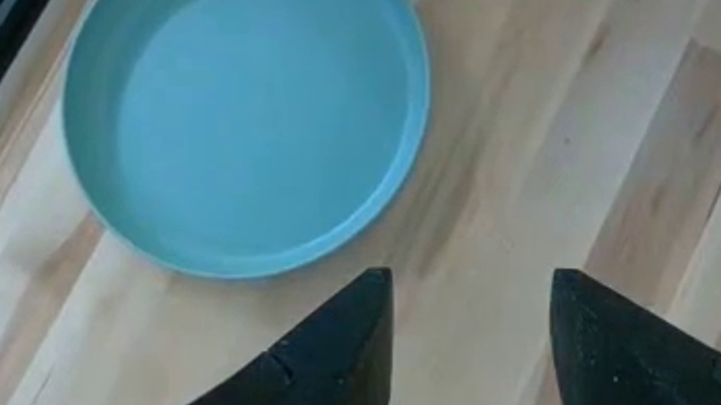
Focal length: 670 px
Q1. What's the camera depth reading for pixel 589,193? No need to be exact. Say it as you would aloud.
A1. Thirty-two centimetres

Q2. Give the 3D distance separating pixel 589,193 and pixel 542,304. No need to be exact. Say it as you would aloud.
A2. Six centimetres

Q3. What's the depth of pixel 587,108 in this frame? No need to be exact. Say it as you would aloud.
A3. Thirty-three centimetres

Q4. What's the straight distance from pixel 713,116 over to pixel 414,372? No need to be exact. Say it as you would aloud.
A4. Nineteen centimetres

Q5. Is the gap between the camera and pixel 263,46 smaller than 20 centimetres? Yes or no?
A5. No

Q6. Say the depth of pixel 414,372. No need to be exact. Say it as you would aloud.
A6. Thirty-two centimetres

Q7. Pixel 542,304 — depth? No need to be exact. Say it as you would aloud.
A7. Thirty-two centimetres

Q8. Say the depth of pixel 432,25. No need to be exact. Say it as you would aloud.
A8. Thirty-four centimetres

